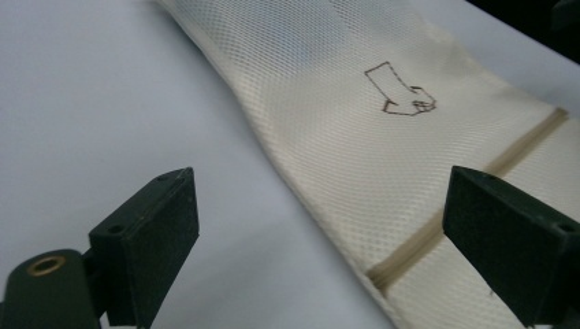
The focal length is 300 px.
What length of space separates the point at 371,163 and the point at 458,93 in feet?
0.512

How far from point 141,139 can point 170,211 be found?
111 mm

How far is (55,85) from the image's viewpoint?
0.181 meters

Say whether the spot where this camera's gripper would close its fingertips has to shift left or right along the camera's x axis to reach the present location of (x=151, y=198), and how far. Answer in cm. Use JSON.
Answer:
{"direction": "left", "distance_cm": 4.5}

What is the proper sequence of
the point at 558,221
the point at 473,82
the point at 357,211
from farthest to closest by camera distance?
the point at 473,82 > the point at 357,211 > the point at 558,221

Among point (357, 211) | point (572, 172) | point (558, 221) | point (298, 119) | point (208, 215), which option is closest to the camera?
point (558, 221)

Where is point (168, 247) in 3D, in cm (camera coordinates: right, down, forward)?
(-3.2, 2.2, 7.9)

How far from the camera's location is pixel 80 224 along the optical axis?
0.441ft

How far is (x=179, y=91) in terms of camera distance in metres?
0.203

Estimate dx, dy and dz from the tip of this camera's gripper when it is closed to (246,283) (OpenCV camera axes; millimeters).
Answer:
(-29, 47, 22)

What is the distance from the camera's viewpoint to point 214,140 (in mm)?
184

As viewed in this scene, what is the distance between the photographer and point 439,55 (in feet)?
1.061

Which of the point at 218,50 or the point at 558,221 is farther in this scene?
the point at 218,50

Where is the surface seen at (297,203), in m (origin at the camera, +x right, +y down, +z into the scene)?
(0.004, 0.022, 0.169)

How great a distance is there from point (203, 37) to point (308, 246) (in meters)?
0.157

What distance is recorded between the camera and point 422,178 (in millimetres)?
199

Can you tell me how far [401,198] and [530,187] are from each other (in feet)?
0.385

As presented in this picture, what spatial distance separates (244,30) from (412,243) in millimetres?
181

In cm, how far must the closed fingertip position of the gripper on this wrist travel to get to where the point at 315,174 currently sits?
6.9

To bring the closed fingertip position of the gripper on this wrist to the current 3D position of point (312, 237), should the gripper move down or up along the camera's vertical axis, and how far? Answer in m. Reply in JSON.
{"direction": "down", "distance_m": 0.031}

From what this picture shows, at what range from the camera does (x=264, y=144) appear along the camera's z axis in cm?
18.0

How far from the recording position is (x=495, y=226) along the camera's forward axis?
7.8 cm

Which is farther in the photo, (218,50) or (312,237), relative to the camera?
(218,50)

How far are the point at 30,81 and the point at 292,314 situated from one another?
20.2cm

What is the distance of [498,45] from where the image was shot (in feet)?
1.341

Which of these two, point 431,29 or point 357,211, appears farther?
point 431,29

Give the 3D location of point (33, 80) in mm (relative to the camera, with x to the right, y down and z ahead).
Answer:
(-157, -52, 180)
